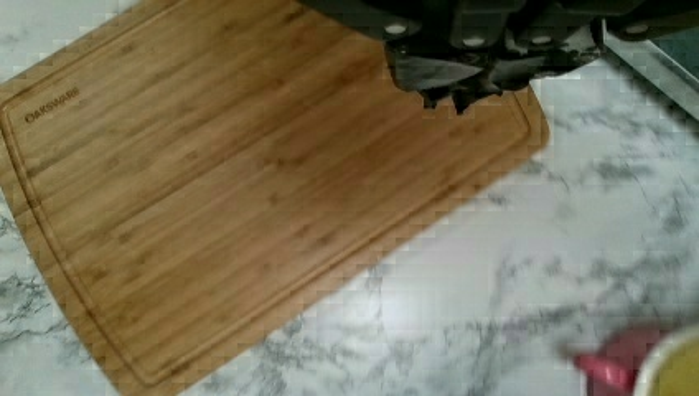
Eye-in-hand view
<question>Estimate the distance that separates the point at column 216, row 330 and the point at column 553, row 225.
[A] 16.8 centimetres [B] 28.5 centimetres</question>
<answer>[B]</answer>
<question>What depth does the camera see the point at column 216, row 362 at?
[A] 55.8 centimetres [B] 39.4 centimetres</question>
<answer>[B]</answer>
<question>i need the depth for the point at column 216, row 330
[A] 39.6 centimetres [B] 26.7 centimetres</question>
<answer>[A]</answer>
<question>Depth of the point at column 175, row 212 from the viewer?
[A] 41.1 centimetres [B] 89.9 centimetres</question>
<answer>[A]</answer>
<question>Tell me the distance from the viewpoint to the point at column 543, row 142.
[A] 9.8 centimetres [B] 20.4 centimetres [C] 42.8 centimetres</question>
<answer>[C]</answer>
<question>How far into the scene is the point at column 553, row 225, counting from the camera?
[A] 42.5 centimetres [B] 199.1 centimetres [C] 19.6 centimetres [D] 92.0 centimetres</question>
<answer>[A]</answer>
<question>Tell me the distance from the camera to the point at column 150, row 210.
[A] 17.6 centimetres [B] 41.2 centimetres [C] 26.9 centimetres</question>
<answer>[B]</answer>
